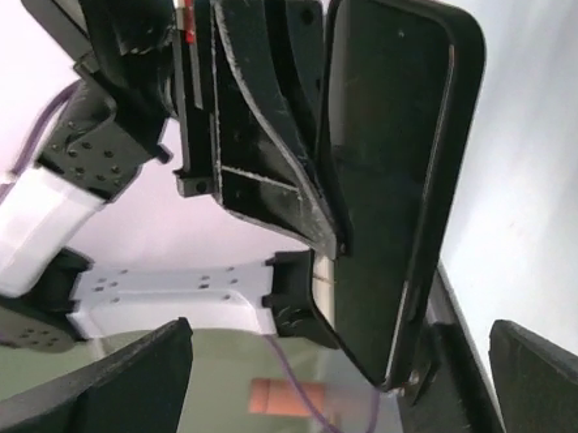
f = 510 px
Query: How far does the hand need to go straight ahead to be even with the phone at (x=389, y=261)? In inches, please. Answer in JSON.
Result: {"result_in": 1.6}
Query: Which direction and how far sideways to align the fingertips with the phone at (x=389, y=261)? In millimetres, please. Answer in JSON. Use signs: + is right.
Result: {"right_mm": 18}
